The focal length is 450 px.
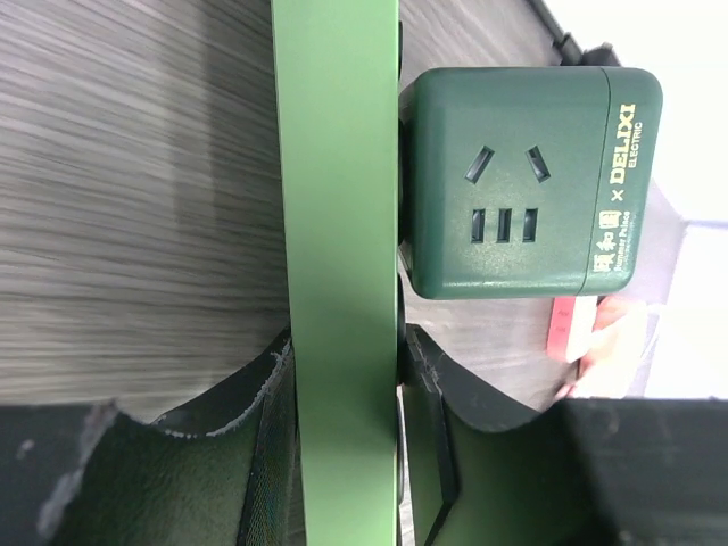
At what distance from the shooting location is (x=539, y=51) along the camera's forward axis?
0.254 meters

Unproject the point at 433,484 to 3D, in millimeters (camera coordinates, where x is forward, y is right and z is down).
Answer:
(83, 13, 39)

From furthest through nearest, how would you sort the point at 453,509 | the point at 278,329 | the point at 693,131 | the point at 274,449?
the point at 693,131, the point at 278,329, the point at 274,449, the point at 453,509

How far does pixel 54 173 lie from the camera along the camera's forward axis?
102mm

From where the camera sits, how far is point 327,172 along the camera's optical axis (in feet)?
0.357

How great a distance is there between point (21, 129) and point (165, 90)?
0.034m

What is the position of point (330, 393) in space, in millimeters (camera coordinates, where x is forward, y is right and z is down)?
(125, -10, 33)

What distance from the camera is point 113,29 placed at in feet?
0.344

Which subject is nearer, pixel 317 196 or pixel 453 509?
pixel 453 509

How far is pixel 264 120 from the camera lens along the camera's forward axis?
13.8 cm

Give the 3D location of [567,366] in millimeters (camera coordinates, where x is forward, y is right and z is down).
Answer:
(391, 177, 80)

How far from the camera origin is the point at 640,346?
45.0 centimetres

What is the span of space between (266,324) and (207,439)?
10.4cm

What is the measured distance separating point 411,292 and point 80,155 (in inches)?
5.56

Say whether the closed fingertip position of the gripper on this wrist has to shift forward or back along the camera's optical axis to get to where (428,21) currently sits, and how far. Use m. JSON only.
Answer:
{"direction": "forward", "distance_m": 0.034}

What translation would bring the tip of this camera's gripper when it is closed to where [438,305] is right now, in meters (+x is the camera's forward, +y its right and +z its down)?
(0.077, 0.040, -0.003)

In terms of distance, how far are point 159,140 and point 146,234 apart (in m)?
0.025

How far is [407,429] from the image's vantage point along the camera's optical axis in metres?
0.120

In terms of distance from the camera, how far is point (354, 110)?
105 millimetres

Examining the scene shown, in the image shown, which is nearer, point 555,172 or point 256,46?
point 555,172

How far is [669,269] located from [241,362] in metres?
0.705

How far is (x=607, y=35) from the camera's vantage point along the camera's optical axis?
280mm

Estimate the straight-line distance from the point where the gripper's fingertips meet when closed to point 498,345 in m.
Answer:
0.164

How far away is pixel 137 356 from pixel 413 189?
88mm

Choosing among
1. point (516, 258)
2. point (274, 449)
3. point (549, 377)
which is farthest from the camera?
point (549, 377)

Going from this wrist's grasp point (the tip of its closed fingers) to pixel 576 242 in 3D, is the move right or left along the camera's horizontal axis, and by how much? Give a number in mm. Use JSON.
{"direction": "right", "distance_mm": 58}
